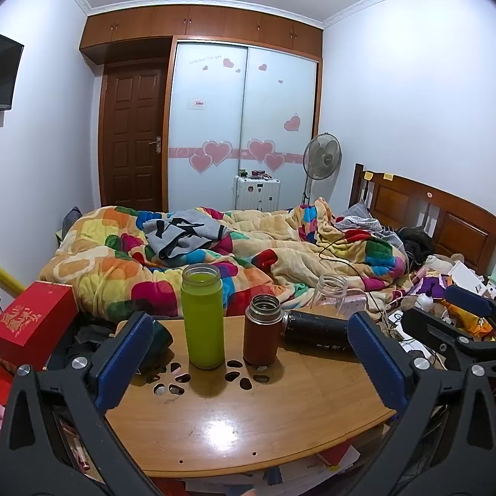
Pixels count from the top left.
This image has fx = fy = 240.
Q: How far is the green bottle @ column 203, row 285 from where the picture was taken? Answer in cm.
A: around 30.8 cm
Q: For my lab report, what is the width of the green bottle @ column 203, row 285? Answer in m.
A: around 0.059 m
